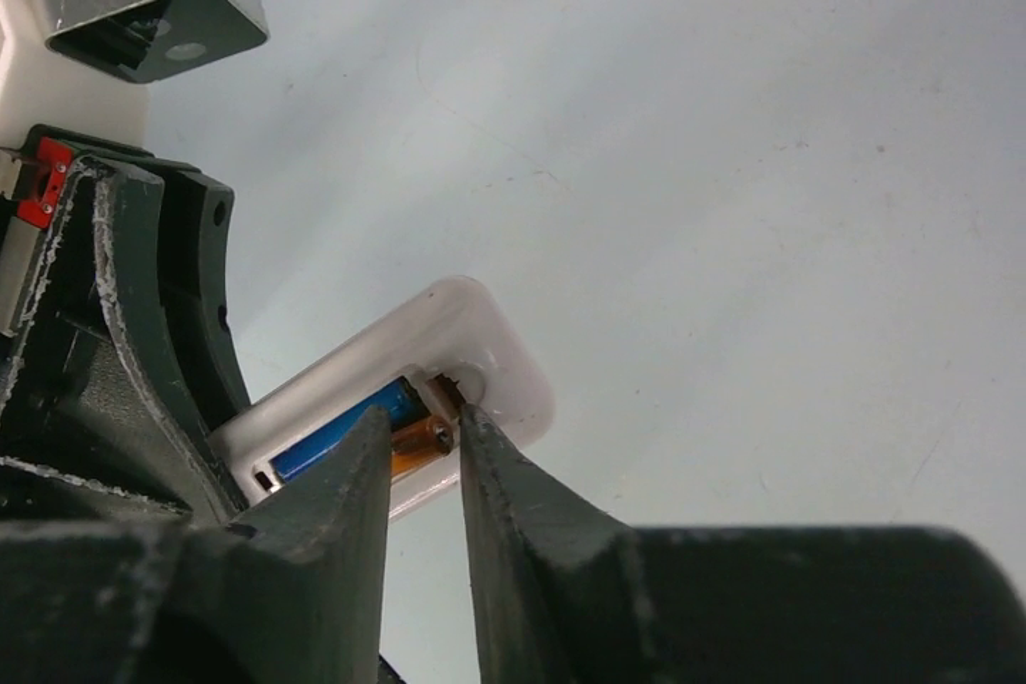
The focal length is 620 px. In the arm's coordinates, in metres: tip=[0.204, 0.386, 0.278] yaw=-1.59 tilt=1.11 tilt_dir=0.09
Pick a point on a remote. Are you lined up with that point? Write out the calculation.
Remote: pixel (500, 355)
Where the gripper would land if lowered vertically: (427, 415)
Error right in the image ≈ 0.019 m
Error up in the image ≈ 0.015 m
Image right, in the arm's axes = (cos(yaw), sin(yaw)) = (cos(-1.59), sin(-1.59)) = (-0.019, -1.000)
Image up, in the arm's axes = (-sin(yaw), cos(yaw)) = (1.000, -0.019)
Move = error right × image right + error up × image up = 0.019 × (-0.019, -1.000) + 0.015 × (1.000, -0.019) = (0.015, -0.019) m
New position = tip + move = (0.204, 0.386) + (0.015, -0.019) = (0.219, 0.367) m
Length of the move = √(0.015² + (-0.019)²) = 0.024 m
Lined up (within 0.02 m)? 0.024 ≥ 0.02, so no
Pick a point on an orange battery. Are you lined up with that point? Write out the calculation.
Orange battery: pixel (422, 441)
Where the gripper would land if lowered vertically: (427, 415)
Error right in the image ≈ -0.001 m
Error up in the image ≈ -0.006 m
Image right, in the arm's axes = (cos(yaw), sin(yaw)) = (cos(-1.59), sin(-1.59)) = (-0.019, -1.000)
Image up, in the arm's axes = (-sin(yaw), cos(yaw)) = (1.000, -0.019)
Move = error right × image right + error up × image up = -0.001 × (-0.019, -1.000) + (-0.006) × (1.000, -0.019) = (-0.006, 0.001) m
New position = tip + move = (0.204, 0.386) + (-0.006, 0.001) = (0.198, 0.387) m
Length of the move = √((-0.006)² + 0.001²) = 0.006 m
Lined up (within 0.02 m)? 0.006 < 0.02, so yes
